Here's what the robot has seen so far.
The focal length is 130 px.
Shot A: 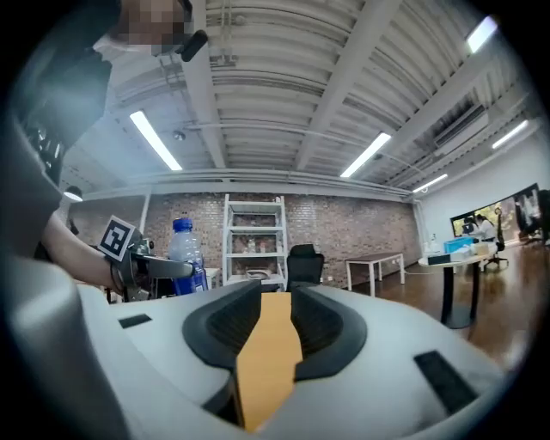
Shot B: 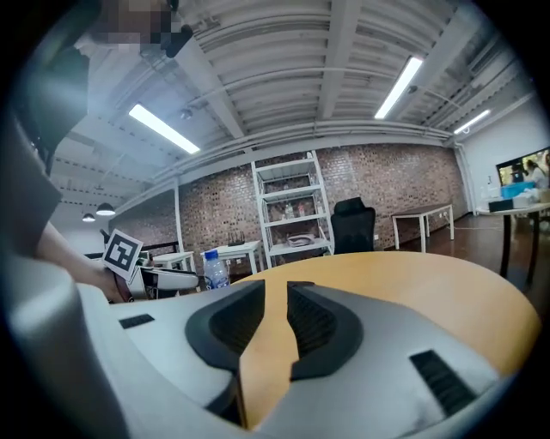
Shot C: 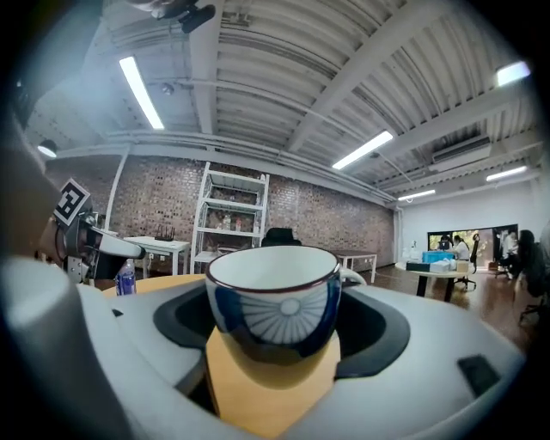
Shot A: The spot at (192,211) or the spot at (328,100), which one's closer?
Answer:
spot at (328,100)
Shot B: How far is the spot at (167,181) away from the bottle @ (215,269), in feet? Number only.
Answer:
12.4
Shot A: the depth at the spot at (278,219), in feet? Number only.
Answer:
8.8
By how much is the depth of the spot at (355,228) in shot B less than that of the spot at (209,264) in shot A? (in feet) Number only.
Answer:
3.6
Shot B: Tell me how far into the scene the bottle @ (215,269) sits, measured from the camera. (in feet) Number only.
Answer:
1.1
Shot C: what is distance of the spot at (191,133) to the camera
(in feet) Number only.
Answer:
5.9
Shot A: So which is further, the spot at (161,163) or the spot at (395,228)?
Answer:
spot at (395,228)
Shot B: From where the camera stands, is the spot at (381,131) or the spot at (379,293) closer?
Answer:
spot at (379,293)
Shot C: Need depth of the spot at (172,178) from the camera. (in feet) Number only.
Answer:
6.9
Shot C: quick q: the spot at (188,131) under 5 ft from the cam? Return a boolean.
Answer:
False
